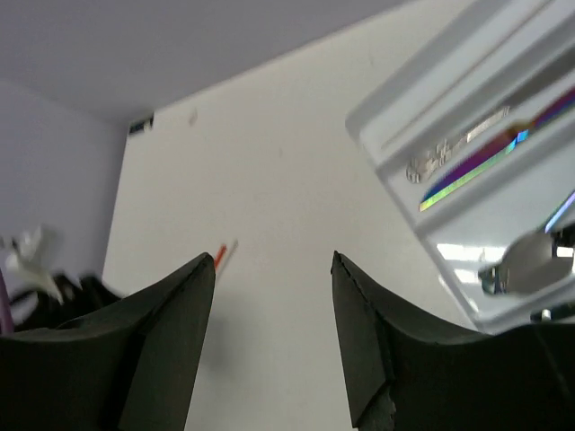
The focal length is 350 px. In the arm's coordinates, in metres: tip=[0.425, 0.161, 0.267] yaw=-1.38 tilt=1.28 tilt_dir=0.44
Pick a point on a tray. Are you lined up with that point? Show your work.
Tray: pixel (386, 135)
Spot straight below the gripper: (446, 299)
Error right in the image ~ -0.043 m
Error up in the image ~ 0.191 m
Image right, in the arm's axes = (cos(yaw), sin(yaw)) = (cos(-1.38), sin(-1.38)) = (0.190, -0.982)
Image up, in the arm's axes = (-sin(yaw), cos(yaw)) = (0.982, 0.190)
Move = error right * image right + error up * image up = -0.043 * (0.190, -0.982) + 0.191 * (0.982, 0.190) = (0.179, 0.079) m
New position = tip + move = (0.425, 0.161) + (0.179, 0.079) = (0.604, 0.240) m
Length of the move = sqrt(0.179**2 + 0.079**2) = 0.196 m
Lined up (within 0.02 m)? 0.196 >= 0.02, so no
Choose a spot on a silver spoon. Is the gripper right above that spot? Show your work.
Silver spoon: pixel (530, 256)
Spot straight below the gripper: (446, 299)
Error right in the image ~ 0.076 m
Error up in the image ~ 0.028 m
Image right, in the arm's axes = (cos(yaw), sin(yaw)) = (cos(-1.38), sin(-1.38)) = (0.190, -0.982)
Image up, in the arm's axes = (-sin(yaw), cos(yaw)) = (0.982, 0.190)
Move = error right * image right + error up * image up = 0.076 * (0.190, -0.982) + 0.028 * (0.982, 0.190) = (0.042, -0.069) m
New position = tip + move = (0.425, 0.161) + (0.042, -0.069) = (0.467, 0.092) m
Length of the move = sqrt(0.042**2 + (-0.069)**2) = 0.081 m
Lined up (within 0.02 m)? 0.081 >= 0.02, so no
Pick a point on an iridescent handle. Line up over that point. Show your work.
Iridescent handle: pixel (472, 171)
Spot straight below the gripper: (446, 299)
Error right in the image ~ 0.041 m
Error up in the image ~ 0.119 m
Image right, in the arm's axes = (cos(yaw), sin(yaw)) = (cos(-1.38), sin(-1.38)) = (0.190, -0.982)
Image up, in the arm's axes = (-sin(yaw), cos(yaw)) = (0.982, 0.190)
Move = error right * image right + error up * image up = 0.041 * (0.190, -0.982) + 0.119 * (0.982, 0.190) = (0.125, -0.018) m
New position = tip + move = (0.425, 0.161) + (0.125, -0.018) = (0.550, 0.143) m
Length of the move = sqrt(0.125**2 + (-0.018)**2) = 0.126 m
Already lined up (within 0.02 m)? 0.126 >= 0.02, so no
